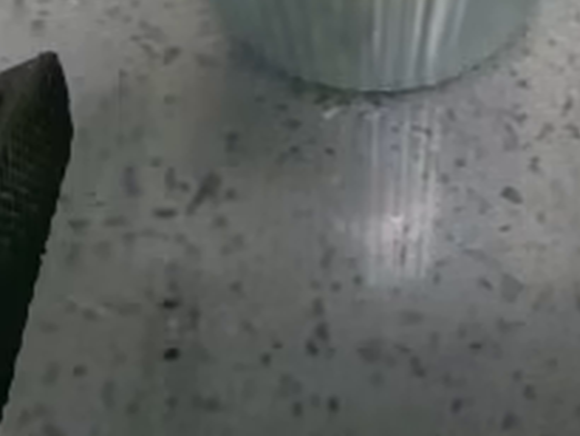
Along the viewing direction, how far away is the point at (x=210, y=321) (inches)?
Estimated at 6.3 in.

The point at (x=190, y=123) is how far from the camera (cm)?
Around 17.4 cm.

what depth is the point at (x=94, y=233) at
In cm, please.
It's 16.8 cm away.

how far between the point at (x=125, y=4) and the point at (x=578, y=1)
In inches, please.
Just about 3.6 in.

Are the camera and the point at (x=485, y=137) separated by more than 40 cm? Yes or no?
no

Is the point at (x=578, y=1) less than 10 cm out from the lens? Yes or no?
no

